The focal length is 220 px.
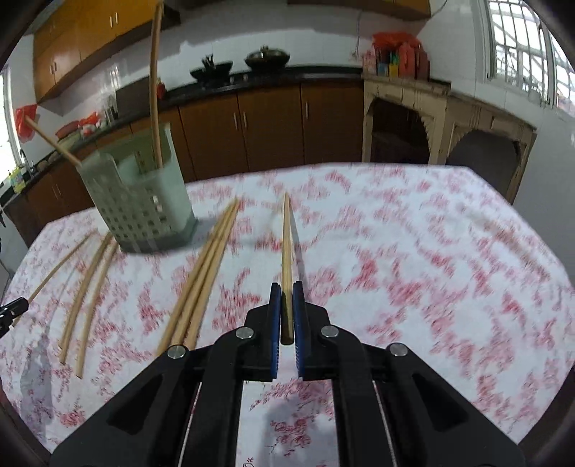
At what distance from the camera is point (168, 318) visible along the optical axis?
186 mm

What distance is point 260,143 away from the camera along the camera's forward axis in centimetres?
134.2

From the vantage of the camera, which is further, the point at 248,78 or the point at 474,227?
the point at 248,78

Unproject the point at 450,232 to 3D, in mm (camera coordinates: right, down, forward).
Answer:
(229, -1, 248)

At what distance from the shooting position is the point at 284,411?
0.123 meters

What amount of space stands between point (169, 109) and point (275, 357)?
1.500 metres

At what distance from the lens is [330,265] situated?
227 millimetres

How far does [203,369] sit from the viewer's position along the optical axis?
0.210 feet

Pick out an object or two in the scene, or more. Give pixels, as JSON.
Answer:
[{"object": "blown-out windows", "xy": [521, 54]}]

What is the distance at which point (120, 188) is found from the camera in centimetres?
19.3

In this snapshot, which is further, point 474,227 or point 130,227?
point 474,227

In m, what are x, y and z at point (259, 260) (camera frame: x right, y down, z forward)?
(-0.030, 0.029, 0.240)

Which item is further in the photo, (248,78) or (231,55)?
(231,55)

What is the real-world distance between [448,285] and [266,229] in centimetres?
22.8

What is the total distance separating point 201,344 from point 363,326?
142 millimetres

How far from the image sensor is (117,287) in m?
0.214

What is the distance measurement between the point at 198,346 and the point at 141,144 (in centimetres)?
24.3

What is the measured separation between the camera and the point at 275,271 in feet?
0.744
